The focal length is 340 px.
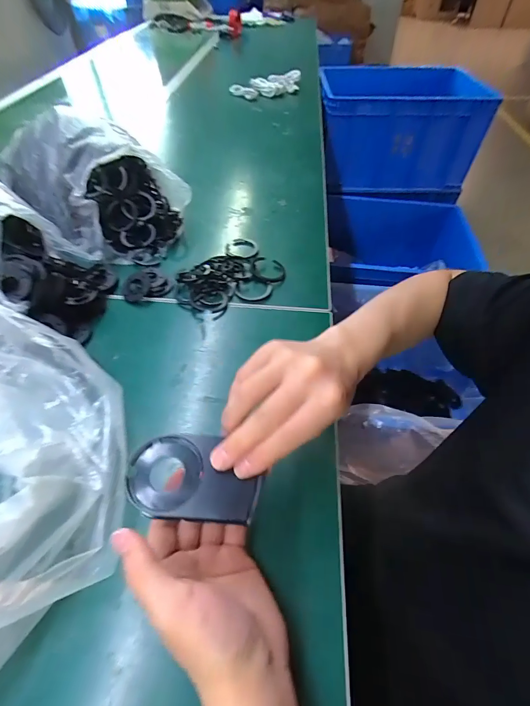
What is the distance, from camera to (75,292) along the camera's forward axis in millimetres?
415

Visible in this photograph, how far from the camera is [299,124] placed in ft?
2.647

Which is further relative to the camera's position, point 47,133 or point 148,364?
point 47,133

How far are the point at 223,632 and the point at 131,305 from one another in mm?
378

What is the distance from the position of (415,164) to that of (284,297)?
3.407ft

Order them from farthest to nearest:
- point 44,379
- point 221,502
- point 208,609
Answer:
point 44,379
point 221,502
point 208,609

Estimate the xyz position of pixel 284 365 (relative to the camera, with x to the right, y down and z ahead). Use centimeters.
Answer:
(1.3, 0.9, 23.9)

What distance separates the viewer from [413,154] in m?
1.143

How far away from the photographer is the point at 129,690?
0.225 metres

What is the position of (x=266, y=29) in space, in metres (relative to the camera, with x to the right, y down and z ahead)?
(0.005, -1.371, 1.443)

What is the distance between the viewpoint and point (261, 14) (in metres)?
1.504

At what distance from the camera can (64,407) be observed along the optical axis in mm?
325

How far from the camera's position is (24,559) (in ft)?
0.782

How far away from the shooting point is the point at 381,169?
1.175m

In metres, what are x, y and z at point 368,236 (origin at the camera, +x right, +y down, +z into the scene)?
(0.366, -0.414, 1.207)

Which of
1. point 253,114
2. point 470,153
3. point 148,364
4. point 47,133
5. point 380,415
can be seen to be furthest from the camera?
point 470,153

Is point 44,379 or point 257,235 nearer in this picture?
point 44,379

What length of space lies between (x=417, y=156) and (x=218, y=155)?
75.6 centimetres

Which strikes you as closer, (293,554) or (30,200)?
(293,554)

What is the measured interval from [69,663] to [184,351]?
277 mm

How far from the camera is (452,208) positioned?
3.872 feet

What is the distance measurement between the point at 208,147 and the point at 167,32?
1069 millimetres

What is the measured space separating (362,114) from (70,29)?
186.0 cm
